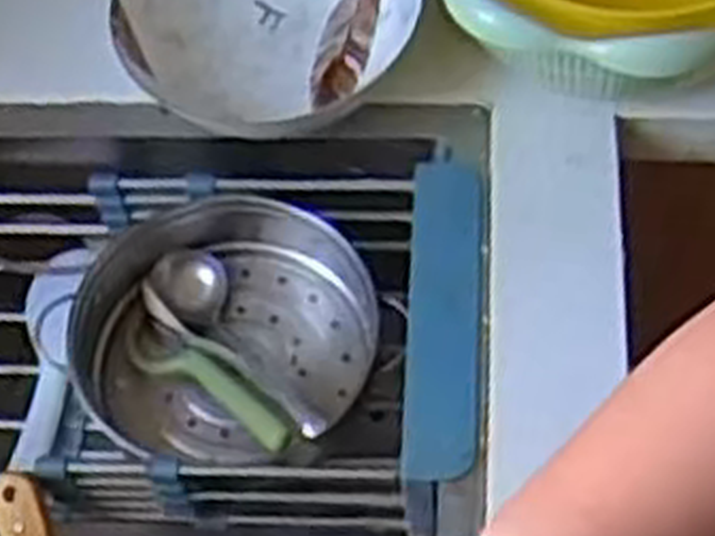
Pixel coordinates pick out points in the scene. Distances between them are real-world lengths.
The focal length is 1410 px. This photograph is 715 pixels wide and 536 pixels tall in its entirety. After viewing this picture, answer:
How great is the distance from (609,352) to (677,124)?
0.512ft

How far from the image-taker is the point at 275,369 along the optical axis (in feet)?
2.665

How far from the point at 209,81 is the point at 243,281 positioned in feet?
0.402

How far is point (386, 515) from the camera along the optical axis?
770mm

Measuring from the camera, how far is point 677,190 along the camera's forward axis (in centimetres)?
85.4

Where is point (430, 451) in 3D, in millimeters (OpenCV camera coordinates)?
(37, 92, 707)

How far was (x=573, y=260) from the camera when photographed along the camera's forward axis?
30.23 inches

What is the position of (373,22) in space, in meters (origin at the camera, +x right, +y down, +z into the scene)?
(0.010, -0.150, 0.858)

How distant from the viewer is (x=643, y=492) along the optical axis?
16.69 inches

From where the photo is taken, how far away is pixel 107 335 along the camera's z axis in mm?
837

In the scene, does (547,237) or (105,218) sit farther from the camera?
(105,218)

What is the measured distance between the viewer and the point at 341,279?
33.16 inches

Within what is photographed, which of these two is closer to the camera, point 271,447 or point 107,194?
point 271,447

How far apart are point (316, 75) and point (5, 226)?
21.4 cm

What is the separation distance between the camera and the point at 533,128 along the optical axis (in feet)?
2.625

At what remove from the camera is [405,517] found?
767 millimetres

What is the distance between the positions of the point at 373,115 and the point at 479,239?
0.365 ft

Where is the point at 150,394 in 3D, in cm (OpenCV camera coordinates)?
(-12.1, 7.4, 81.7)

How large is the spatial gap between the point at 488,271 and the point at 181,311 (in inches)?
7.36

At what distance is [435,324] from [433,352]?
0.016 m
